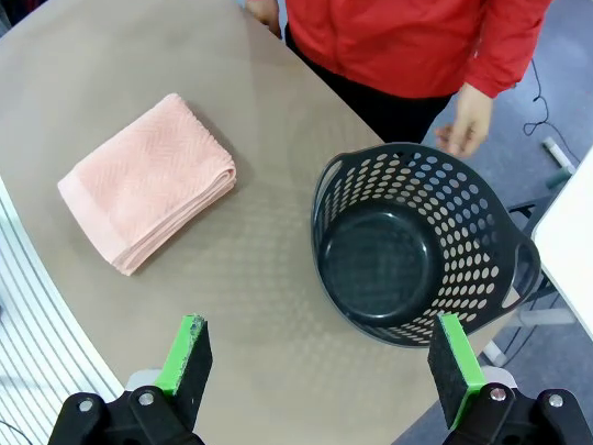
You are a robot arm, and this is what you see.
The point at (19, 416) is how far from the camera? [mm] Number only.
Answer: 648
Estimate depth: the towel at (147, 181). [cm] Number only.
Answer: 58.1
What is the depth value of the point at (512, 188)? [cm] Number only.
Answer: 168.2
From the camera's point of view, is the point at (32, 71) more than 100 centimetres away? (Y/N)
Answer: N
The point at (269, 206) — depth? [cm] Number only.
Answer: 64.1
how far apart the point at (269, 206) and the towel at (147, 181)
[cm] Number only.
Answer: 19.8
